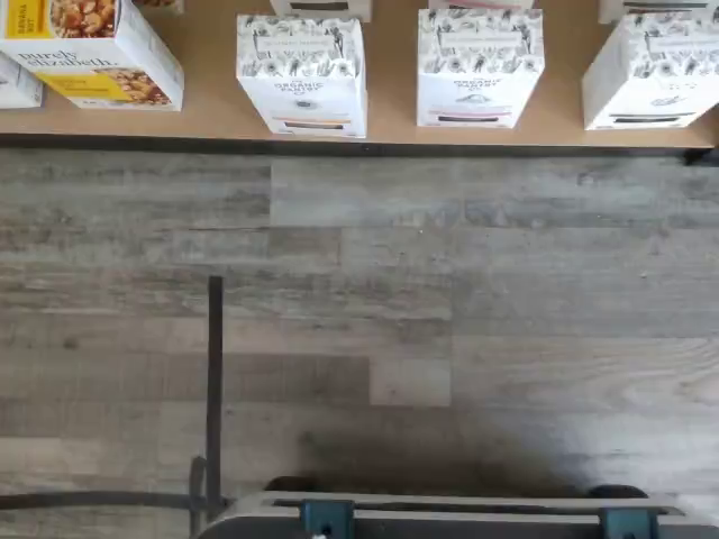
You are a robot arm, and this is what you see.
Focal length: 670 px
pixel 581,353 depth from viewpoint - 87.4cm
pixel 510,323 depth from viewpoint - 88.2cm
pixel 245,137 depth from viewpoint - 85.5cm
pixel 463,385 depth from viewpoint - 87.8cm
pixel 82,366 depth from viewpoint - 91.3cm
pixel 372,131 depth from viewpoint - 84.7cm
